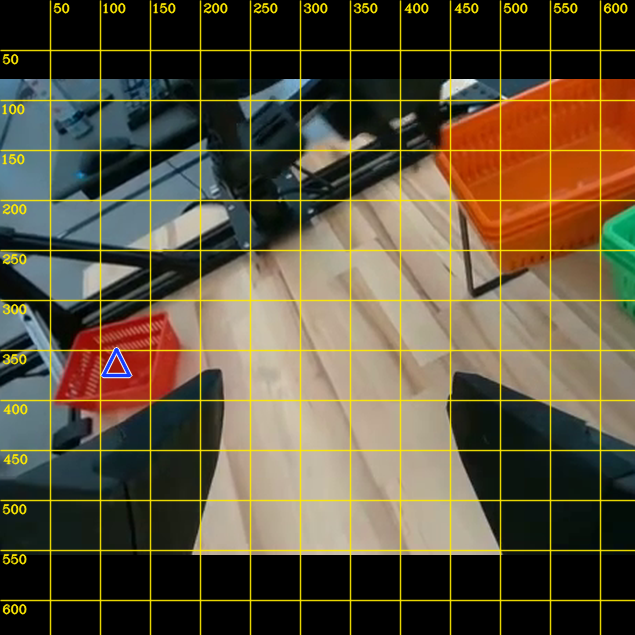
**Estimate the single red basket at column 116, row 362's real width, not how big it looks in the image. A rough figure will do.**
Around 160 mm across.

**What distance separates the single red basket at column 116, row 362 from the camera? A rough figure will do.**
About 649 mm.

